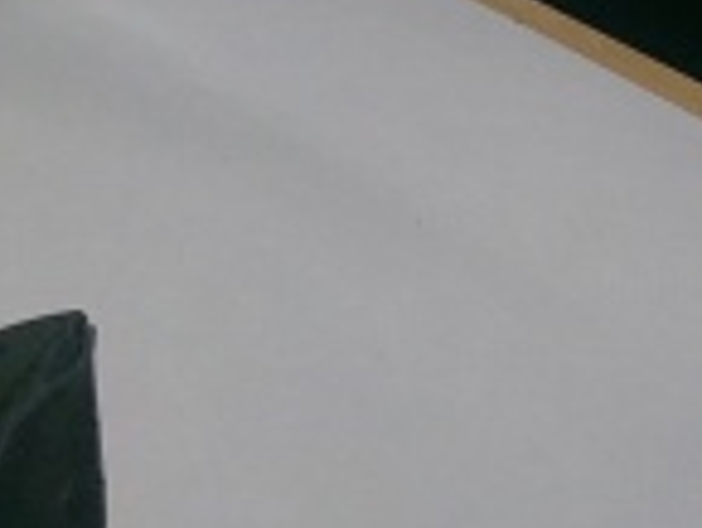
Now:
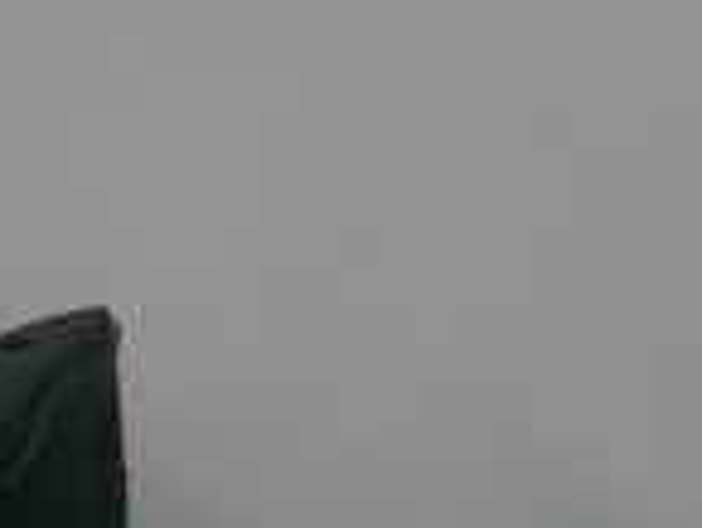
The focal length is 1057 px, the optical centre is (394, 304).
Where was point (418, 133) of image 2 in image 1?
[275, 374]
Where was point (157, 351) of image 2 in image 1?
out of view
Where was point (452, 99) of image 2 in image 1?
[305, 342]
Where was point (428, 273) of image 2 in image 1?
[282, 501]
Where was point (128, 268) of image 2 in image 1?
hidden
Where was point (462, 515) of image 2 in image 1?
out of view
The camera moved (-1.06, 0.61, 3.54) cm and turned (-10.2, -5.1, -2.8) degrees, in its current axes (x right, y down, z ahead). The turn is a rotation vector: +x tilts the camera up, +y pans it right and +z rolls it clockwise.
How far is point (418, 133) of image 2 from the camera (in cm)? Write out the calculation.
Same point in image 1: (275, 374)
Lens distortion: small
Without the rotation = (275, 374) rotated by (10.2, 5.1, 2.8) degrees = (371, 182)
Shift in y = 182 - 133 = 49 px
Pixels from centre = 182 - 304 = -122 px
Depth = (focal length * move down - pixels from centre * move ahead) / shift = (1057 * 0.61 - (-122) * 3.54) / 49 = (644.77 - (-431.88)) / 49 = 1076.65 / 49 = 22.0 cm
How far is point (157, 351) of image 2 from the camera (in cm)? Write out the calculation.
Same point in image 1: out of view, so can't triangulate
Estimated depth: about 16.8 cm
